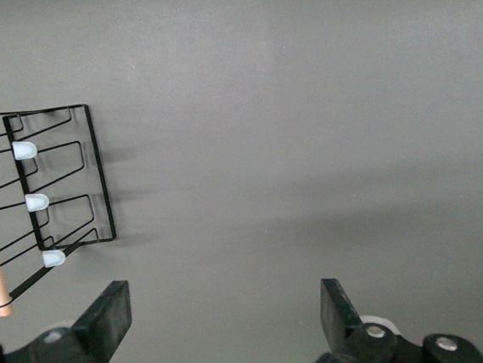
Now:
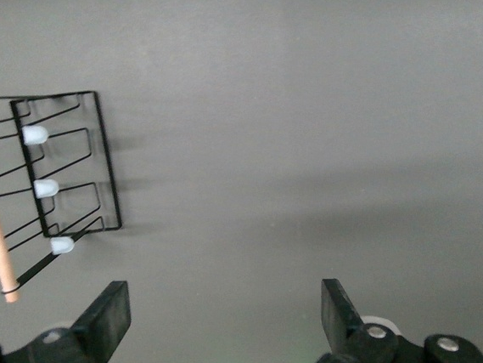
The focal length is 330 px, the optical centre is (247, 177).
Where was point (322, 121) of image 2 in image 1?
[311, 128]
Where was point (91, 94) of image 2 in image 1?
[82, 108]
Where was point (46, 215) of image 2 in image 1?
[41, 228]
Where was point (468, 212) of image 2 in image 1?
[461, 213]
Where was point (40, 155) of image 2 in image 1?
[33, 168]
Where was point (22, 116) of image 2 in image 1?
[15, 131]
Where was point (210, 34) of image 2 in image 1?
[198, 45]
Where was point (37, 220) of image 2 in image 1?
[31, 234]
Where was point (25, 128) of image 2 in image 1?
[14, 144]
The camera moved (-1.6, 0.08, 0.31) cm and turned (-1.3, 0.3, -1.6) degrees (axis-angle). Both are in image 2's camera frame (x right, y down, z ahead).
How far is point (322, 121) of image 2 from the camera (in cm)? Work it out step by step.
In image 1: (311, 128)
Lens distortion: small
With the camera's turn undone = (311, 128) rotated by (1.3, -0.3, 1.6) degrees = (311, 122)
Parallax in x = 311 − 322 = -11 px
Pixels from centre = 311 − 247 = 64 px
Depth = (focal length × move right − pixels from centre × move ahead) ÷ parallax = (330 × (-1.6) − 64 × 0.31) ÷ (-11) = (-528 − 19.84) ÷ (-11) = -547.84 ÷ (-11) = 49.8 cm
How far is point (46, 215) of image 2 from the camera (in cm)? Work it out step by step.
In image 1: (41, 228)
Lens distortion: small
With the camera's turn undone = (41, 228) rotated by (1.3, -0.3, 1.6) degrees = (38, 215)
Parallax in x = 38 − 46 = -8 px, too small to triangulate
Estimated depth ≈ 54.6 cm
